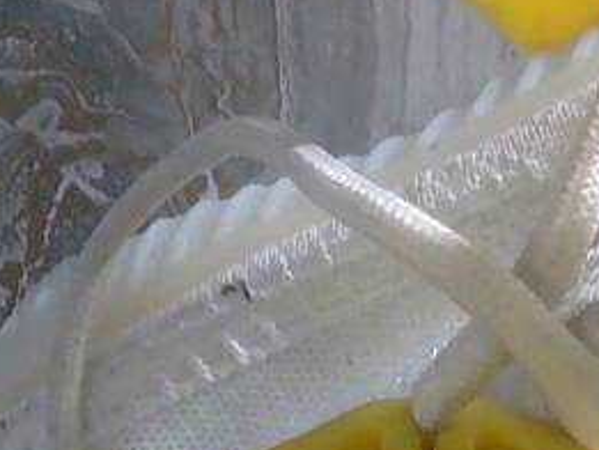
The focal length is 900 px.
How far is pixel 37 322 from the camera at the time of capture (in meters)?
0.152

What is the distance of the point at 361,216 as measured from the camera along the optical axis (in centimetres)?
10.4

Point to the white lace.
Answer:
(453,290)

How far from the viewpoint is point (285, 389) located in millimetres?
128

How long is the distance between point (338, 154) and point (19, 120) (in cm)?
5.7

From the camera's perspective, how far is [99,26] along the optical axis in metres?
0.154

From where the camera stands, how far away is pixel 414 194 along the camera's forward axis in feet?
0.384

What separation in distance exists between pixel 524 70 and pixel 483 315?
47 millimetres

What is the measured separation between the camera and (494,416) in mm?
86

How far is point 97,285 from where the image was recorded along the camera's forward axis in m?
0.142

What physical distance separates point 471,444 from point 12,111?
111 millimetres

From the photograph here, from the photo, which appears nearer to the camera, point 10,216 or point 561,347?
point 561,347

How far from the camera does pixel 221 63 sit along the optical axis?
151 mm

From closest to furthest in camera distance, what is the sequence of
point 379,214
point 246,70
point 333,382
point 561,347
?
point 561,347
point 379,214
point 333,382
point 246,70

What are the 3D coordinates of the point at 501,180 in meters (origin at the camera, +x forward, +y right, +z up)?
(0.111, 0.025, 0.006)

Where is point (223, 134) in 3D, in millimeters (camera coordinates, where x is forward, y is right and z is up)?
(145, -12, 15)

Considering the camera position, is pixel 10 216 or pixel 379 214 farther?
pixel 10 216
